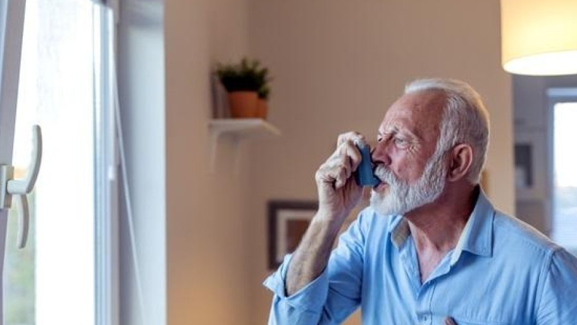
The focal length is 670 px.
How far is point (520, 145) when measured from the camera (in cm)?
492

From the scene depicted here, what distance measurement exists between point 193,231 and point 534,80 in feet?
11.4

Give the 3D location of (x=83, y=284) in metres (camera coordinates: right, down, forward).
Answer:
(-0.54, 0.32, 1.74)

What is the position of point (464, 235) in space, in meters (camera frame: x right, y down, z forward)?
(0.32, 0.13, 1.20)

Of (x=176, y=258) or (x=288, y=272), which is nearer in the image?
(x=288, y=272)

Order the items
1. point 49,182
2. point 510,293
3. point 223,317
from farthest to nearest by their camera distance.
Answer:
point 223,317, point 49,182, point 510,293

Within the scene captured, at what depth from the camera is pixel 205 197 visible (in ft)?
7.31

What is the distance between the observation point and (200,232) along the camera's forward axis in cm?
217

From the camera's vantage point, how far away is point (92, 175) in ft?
5.85

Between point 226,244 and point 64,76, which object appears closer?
point 64,76

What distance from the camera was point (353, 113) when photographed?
116 inches

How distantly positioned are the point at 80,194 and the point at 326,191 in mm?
775

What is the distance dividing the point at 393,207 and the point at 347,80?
1817mm

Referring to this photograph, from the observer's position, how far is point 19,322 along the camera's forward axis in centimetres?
144

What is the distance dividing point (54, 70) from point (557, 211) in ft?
15.2

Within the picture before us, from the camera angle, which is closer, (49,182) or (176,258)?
(49,182)

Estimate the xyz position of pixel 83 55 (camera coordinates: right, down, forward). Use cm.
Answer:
(-54, -28, 177)

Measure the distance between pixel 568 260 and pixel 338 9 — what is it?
2023mm

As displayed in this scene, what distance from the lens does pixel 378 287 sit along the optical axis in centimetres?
131

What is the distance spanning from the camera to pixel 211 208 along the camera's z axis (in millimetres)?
2313

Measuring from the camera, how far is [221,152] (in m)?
2.46

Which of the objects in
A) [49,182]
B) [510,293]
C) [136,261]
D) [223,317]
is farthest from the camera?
[223,317]

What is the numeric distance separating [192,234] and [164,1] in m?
0.70
